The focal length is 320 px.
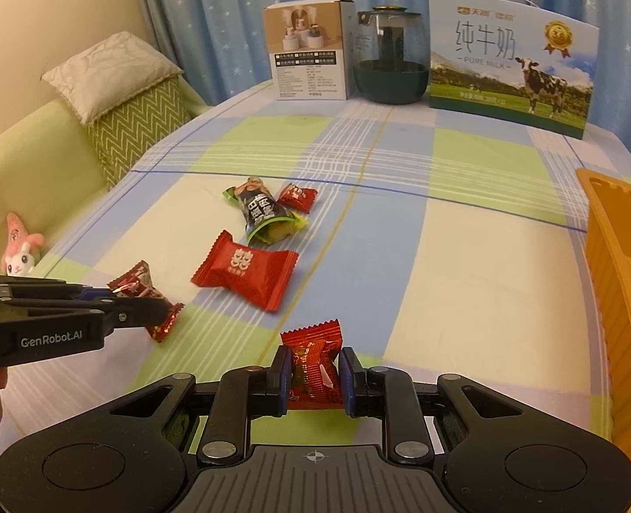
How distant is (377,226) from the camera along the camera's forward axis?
0.904 feet

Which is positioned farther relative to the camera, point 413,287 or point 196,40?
point 196,40

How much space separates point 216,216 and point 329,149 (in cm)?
16.0

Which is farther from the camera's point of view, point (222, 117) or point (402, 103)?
point (222, 117)

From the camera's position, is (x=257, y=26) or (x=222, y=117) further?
(x=257, y=26)

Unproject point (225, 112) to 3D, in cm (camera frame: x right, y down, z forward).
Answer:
(-16.4, -26.5, 55.0)

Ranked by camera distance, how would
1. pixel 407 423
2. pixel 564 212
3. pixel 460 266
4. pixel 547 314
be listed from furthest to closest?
1. pixel 564 212
2. pixel 460 266
3. pixel 547 314
4. pixel 407 423

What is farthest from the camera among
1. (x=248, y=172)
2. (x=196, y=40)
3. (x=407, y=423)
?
(x=196, y=40)

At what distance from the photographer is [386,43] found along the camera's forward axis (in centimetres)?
42.8

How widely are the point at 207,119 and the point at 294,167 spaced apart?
11.32 inches

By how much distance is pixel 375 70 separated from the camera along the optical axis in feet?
1.507

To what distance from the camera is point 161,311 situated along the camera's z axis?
0.621ft

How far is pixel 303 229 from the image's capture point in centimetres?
28.3

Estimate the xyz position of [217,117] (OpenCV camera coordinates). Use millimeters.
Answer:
(-174, -249, 535)

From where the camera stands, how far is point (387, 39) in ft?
1.383

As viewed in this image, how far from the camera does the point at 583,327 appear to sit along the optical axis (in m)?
0.177

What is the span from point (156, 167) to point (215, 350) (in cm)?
33.4

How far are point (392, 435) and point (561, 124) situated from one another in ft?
1.830

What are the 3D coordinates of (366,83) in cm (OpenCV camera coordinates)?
(8.3, -28.2, 48.1)

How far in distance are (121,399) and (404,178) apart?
314 mm

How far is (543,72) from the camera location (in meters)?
0.351

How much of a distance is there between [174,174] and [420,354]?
36.9 centimetres

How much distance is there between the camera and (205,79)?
122.5 cm
